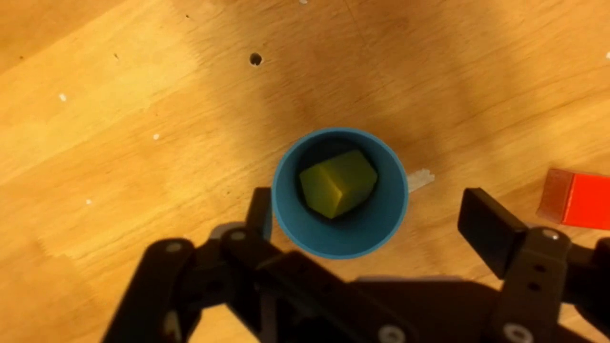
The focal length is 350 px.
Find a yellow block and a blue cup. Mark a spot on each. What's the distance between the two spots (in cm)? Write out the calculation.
Yellow block: pixel (336, 185), depth ≈ 23.8 cm
Blue cup: pixel (344, 242), depth ≈ 20.2 cm
Gap across the image ≈ 3.2 cm
Depth gap = 23.8 − 20.2 = 3.6 cm
Straight-line distance = √(gap across the image² + depth gap²) = √(3.2² + 3.6²) = 4.8 cm
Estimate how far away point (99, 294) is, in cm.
32.0
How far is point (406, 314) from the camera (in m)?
0.082
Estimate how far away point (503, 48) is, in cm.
26.8
